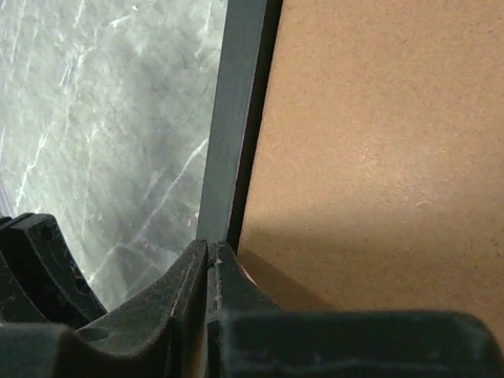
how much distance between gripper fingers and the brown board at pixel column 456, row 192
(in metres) About 0.079 metres from the brown board at pixel column 456, row 192.
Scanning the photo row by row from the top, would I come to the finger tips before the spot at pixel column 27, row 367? Yes.
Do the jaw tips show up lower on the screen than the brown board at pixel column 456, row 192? Yes.
